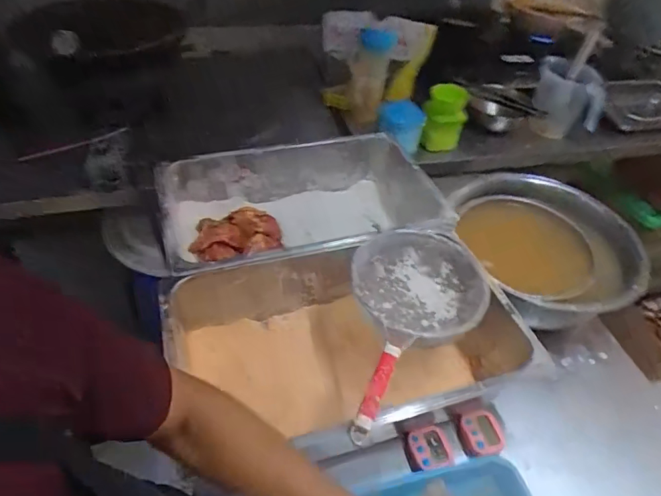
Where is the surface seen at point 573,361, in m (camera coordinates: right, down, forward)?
(0.451, 0.210, 0.871)

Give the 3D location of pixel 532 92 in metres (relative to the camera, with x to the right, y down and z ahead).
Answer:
(0.573, -0.442, 1.333)

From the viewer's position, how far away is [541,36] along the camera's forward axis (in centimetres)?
153.6

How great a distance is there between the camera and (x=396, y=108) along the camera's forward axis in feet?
3.800

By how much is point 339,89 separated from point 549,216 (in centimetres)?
67.6

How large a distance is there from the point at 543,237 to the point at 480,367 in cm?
34.0

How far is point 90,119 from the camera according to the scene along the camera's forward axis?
4.155 feet

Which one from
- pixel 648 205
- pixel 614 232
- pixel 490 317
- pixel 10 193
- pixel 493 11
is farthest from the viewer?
pixel 648 205

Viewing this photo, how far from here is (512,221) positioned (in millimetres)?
997

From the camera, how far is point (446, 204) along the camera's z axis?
3.122 ft

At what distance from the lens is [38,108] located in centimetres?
123.9

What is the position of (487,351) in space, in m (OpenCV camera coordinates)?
(0.270, 0.178, 0.807)

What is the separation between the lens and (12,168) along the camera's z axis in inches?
42.19

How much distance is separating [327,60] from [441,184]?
1.563 feet

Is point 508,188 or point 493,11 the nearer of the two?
point 508,188

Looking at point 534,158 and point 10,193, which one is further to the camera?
point 534,158

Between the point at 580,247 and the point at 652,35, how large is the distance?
101.3cm

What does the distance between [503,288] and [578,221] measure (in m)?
0.303

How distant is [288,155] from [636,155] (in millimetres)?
1249

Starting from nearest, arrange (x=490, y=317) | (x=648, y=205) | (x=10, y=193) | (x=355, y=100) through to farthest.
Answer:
1. (x=490, y=317)
2. (x=10, y=193)
3. (x=355, y=100)
4. (x=648, y=205)

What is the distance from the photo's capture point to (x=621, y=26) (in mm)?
1510

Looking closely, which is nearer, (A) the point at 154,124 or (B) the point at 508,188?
(B) the point at 508,188

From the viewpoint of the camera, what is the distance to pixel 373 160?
1.078m
